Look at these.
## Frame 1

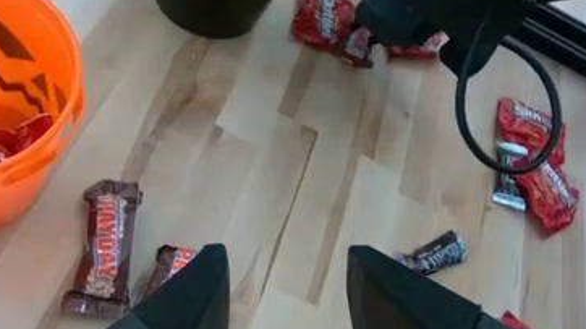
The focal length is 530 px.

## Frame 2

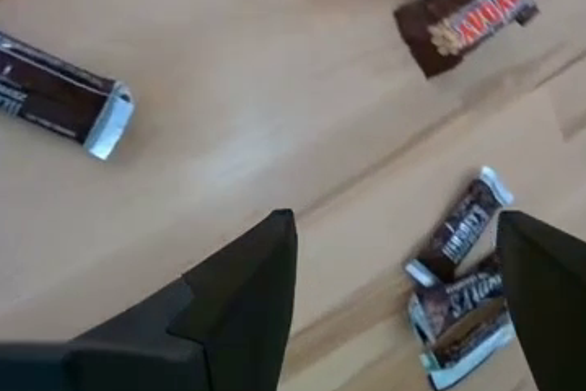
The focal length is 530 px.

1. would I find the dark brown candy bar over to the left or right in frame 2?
right
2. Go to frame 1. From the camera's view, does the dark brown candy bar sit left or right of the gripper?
left
